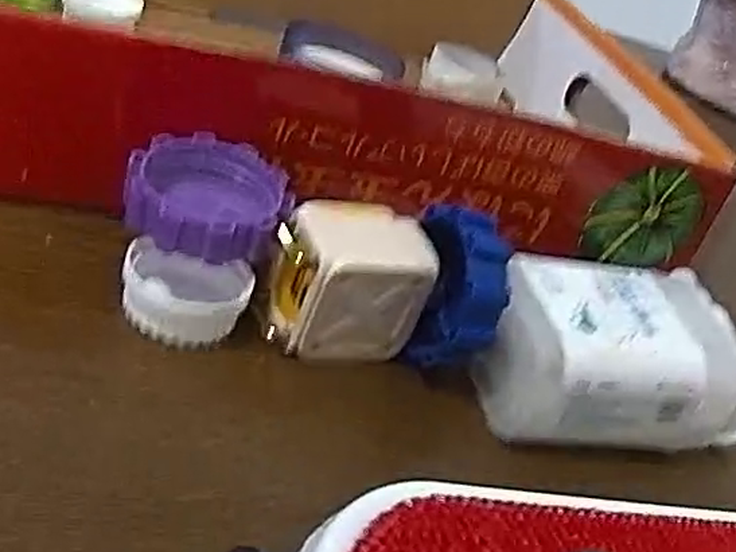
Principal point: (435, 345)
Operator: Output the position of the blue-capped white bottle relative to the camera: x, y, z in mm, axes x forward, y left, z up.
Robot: (309, -56, -10)
